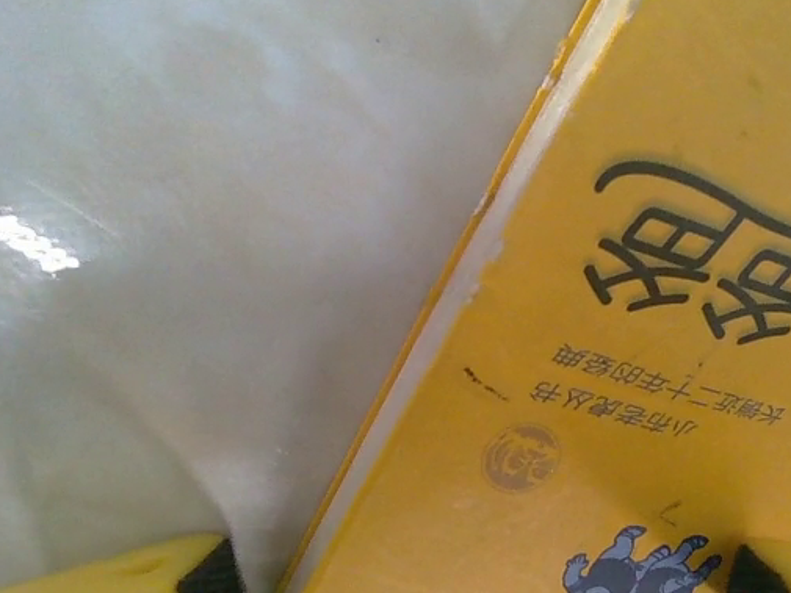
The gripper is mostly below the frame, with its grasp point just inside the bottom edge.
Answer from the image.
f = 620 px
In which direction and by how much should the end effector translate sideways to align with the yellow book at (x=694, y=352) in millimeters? I'd say 27 millimeters to the right.
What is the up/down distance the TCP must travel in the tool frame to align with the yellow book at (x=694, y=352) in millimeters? Roughly 35 millimeters up.
